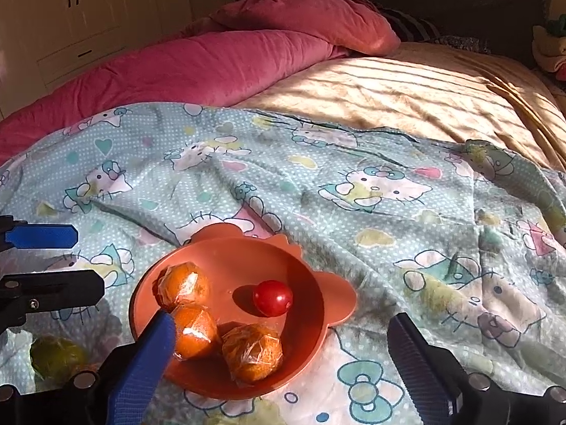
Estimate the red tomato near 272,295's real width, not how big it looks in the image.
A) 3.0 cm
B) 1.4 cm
A) 3.0 cm
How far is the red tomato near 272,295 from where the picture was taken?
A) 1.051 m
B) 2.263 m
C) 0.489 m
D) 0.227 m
D) 0.227 m
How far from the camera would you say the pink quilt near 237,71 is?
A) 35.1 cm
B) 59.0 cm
B) 59.0 cm
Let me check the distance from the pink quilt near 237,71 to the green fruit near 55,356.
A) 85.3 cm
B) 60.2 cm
B) 60.2 cm
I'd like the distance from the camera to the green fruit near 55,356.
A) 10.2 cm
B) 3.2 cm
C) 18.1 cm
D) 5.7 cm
C) 18.1 cm
